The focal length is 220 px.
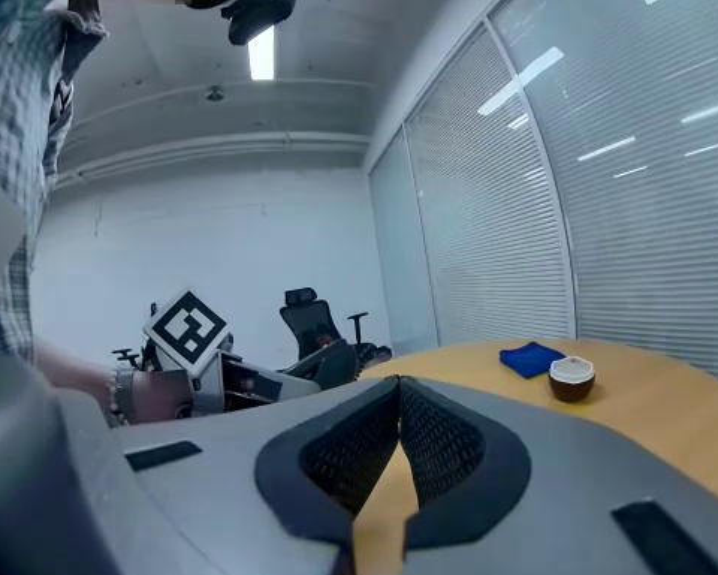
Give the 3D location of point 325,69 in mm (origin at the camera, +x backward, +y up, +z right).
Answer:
(-1999, 2510, -515)

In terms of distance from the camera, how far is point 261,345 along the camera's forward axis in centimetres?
262.2

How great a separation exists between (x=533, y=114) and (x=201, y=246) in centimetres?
325.6

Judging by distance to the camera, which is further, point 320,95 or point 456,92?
point 320,95

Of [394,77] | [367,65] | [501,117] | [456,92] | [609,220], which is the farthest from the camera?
[367,65]

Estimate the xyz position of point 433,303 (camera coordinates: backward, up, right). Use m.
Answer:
(-1.683, -0.128, 0.569)

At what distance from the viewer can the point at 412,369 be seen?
72.9 cm

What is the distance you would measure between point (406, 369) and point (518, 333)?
2.136 ft

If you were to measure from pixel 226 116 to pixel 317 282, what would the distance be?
2370 mm

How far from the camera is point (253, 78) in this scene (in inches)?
54.97

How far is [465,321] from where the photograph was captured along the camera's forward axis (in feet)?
4.36

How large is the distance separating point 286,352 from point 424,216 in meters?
2.16

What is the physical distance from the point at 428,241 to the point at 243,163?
2557 millimetres

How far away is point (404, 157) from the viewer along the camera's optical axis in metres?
1.73

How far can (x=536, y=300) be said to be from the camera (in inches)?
31.81

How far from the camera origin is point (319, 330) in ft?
7.22

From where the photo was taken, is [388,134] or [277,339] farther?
[277,339]

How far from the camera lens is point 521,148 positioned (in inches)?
28.20

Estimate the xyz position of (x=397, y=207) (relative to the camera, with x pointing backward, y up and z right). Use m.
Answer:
(-2.022, 0.757, 0.346)

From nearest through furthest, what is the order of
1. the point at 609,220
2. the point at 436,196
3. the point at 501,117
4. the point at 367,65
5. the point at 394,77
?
the point at 609,220, the point at 501,117, the point at 436,196, the point at 394,77, the point at 367,65

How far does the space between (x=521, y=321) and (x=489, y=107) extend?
1.10 metres

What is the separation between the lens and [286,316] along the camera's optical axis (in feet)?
7.09

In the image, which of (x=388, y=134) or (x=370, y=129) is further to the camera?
(x=370, y=129)
